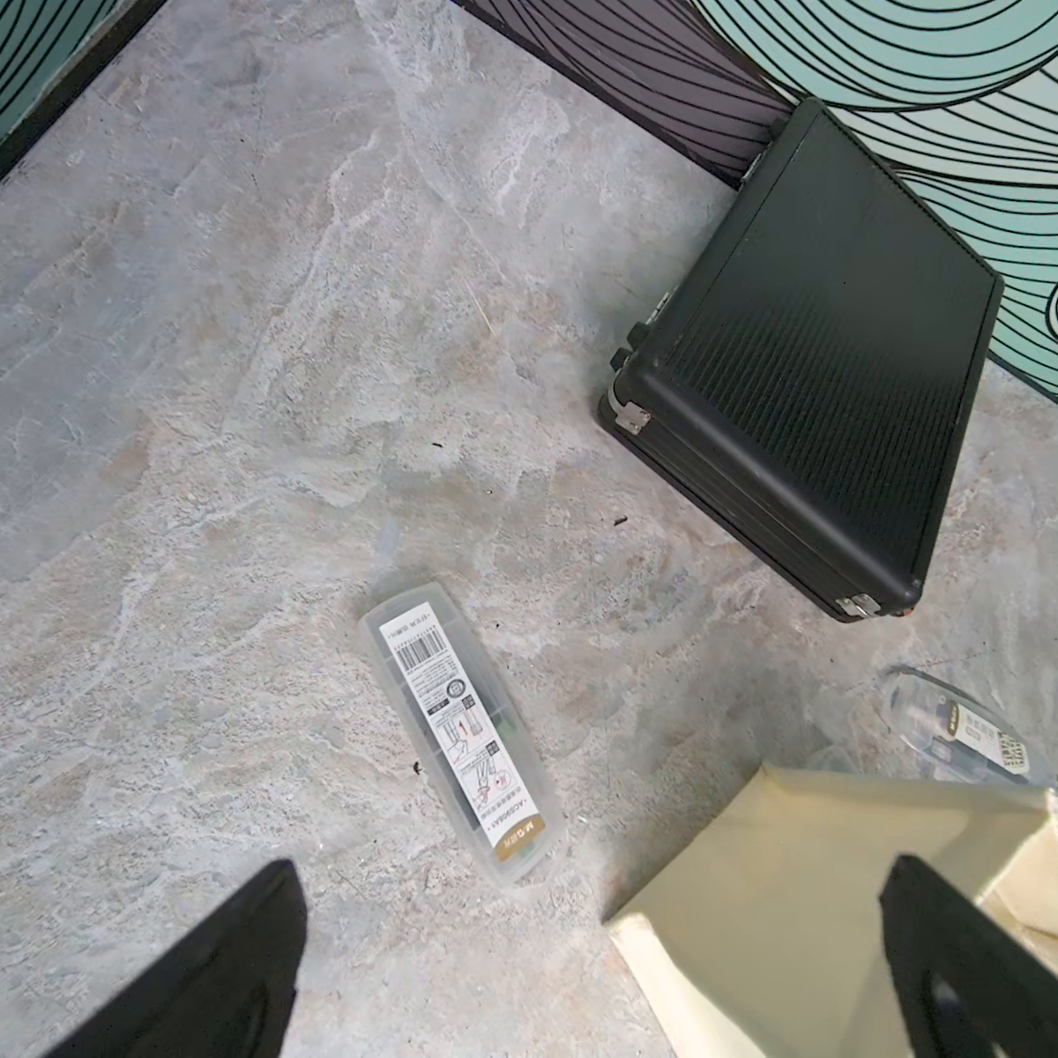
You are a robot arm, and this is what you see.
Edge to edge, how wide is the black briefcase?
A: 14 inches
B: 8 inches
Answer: B
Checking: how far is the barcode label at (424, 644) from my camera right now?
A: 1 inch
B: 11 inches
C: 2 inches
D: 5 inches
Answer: B
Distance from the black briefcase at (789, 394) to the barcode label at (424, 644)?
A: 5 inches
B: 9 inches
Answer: B
